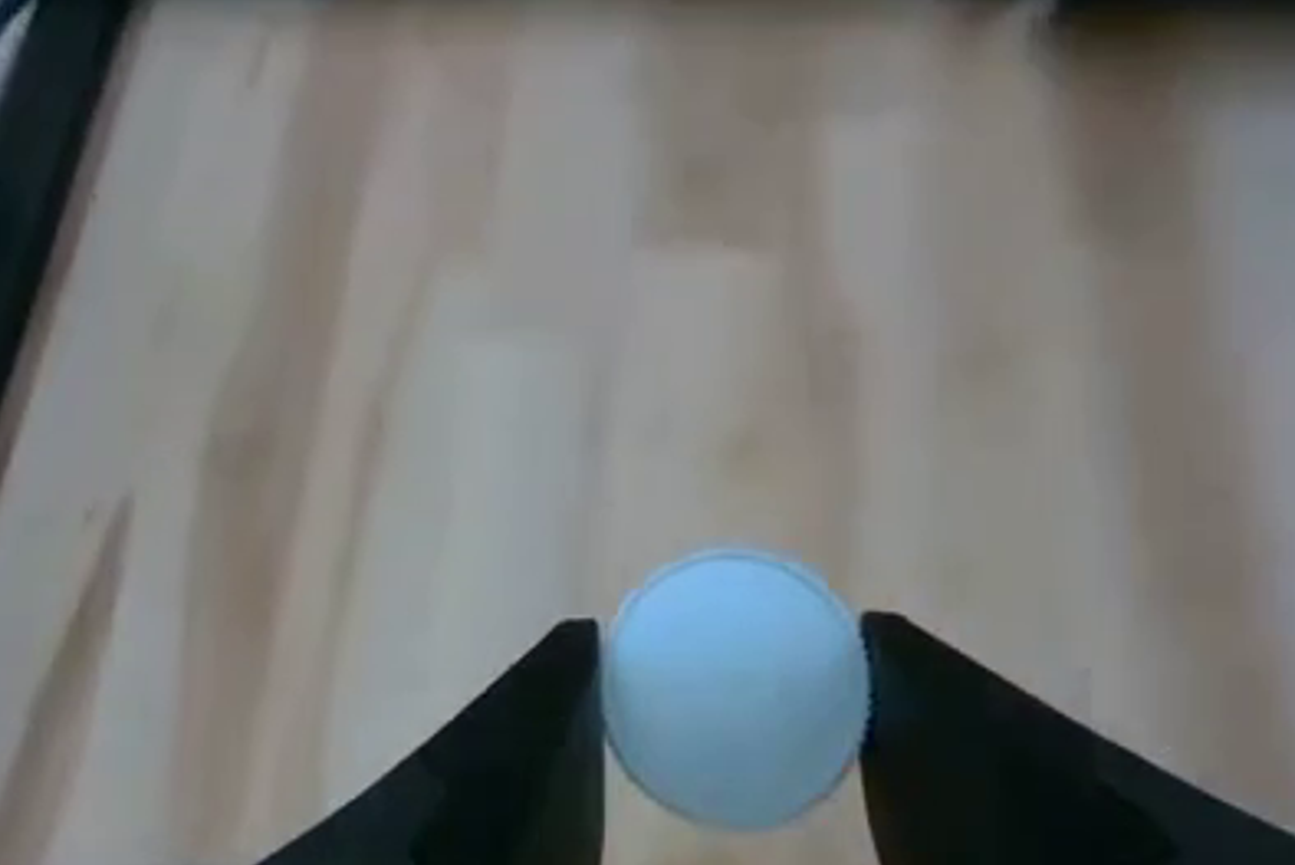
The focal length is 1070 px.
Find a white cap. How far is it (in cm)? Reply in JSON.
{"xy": [731, 646], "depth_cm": 9.4}
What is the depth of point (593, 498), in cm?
29.2
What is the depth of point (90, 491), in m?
0.301
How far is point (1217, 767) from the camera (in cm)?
25.5
